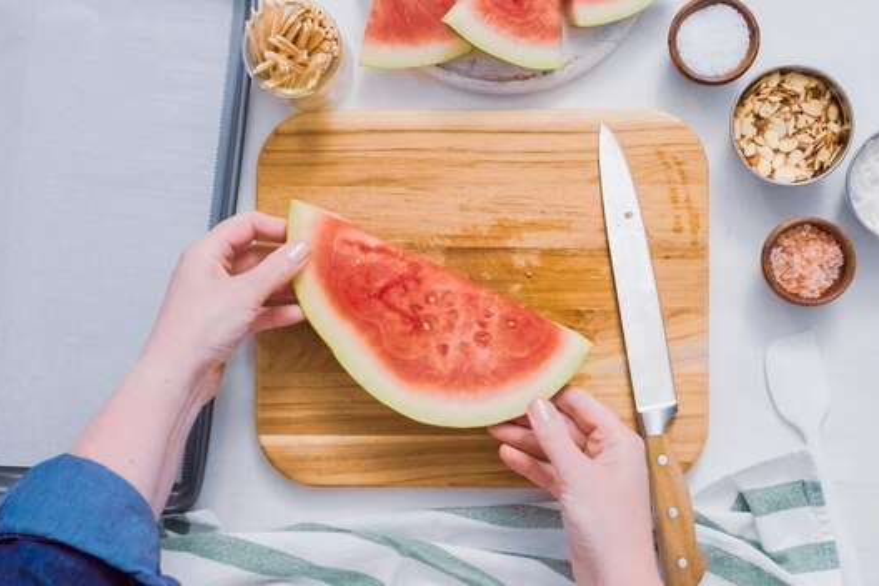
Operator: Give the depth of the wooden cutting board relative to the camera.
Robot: 90.7 centimeters
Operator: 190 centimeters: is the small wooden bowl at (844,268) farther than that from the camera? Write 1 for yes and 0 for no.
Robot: 0
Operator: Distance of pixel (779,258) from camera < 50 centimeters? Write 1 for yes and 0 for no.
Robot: 0
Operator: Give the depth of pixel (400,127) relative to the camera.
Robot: 91.4 centimeters
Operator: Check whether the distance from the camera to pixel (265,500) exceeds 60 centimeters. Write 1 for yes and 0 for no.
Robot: 1
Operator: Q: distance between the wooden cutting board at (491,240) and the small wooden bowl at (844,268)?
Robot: 25.8 centimeters
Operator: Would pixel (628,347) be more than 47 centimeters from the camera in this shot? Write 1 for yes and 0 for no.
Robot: 1
